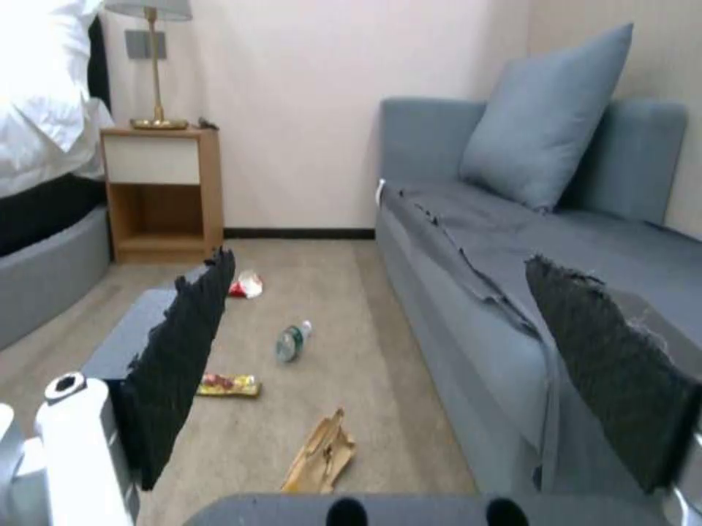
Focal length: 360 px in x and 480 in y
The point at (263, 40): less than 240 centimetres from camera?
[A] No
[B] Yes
B
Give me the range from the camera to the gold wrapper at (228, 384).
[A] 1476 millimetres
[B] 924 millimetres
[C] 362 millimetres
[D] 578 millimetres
B
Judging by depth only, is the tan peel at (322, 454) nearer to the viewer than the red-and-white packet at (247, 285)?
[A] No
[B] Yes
B
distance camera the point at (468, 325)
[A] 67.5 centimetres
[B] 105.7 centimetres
A
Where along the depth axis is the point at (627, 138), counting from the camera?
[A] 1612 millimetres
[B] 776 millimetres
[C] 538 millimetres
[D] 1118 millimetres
D
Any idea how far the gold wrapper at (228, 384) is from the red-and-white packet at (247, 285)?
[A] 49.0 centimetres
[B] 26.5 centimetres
A
